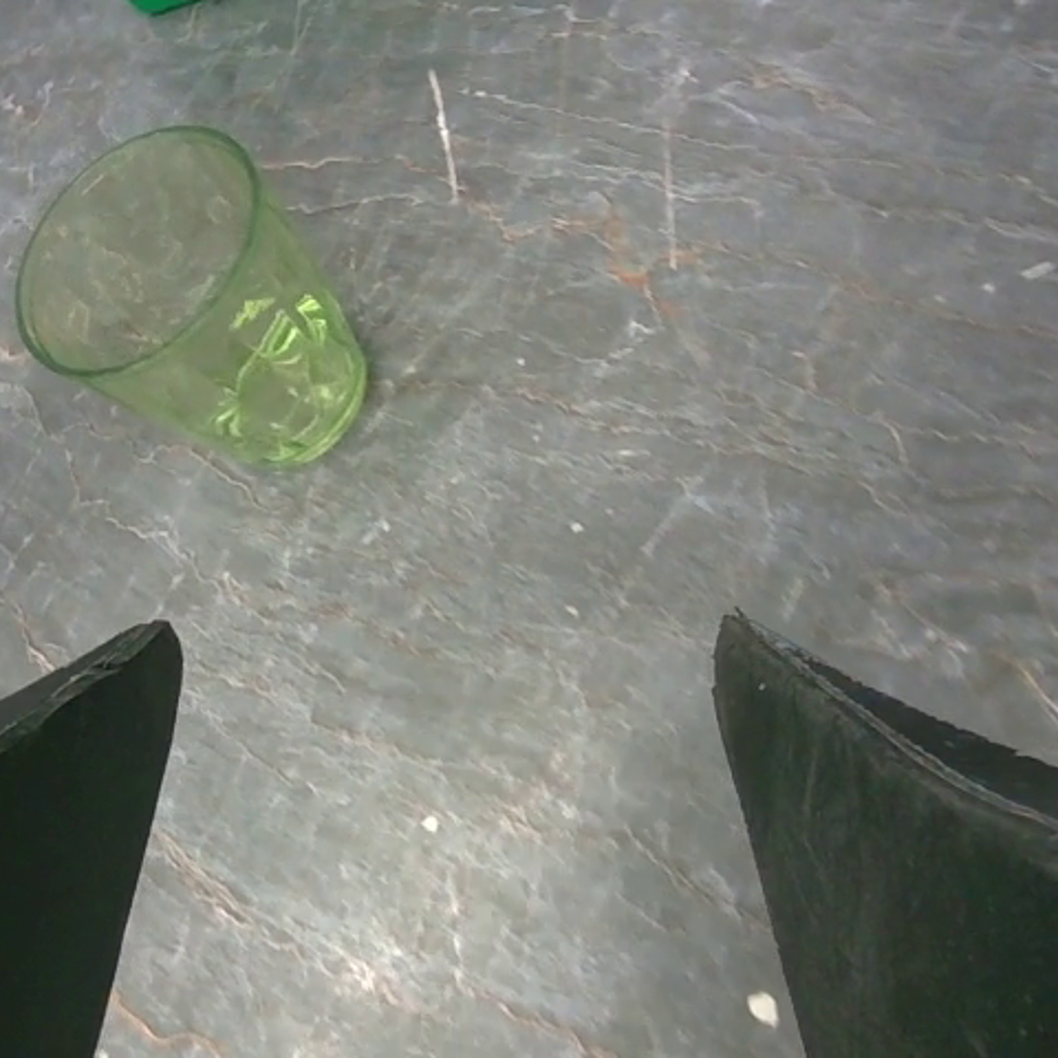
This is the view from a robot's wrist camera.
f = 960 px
Question: Quick one: is the green cup near [252, 380] under 20 cm wide?
Answer: yes

Question: how long the green cup near [252, 380] in real life
Answer in centimetres.
Answer: approximately 10.7 cm

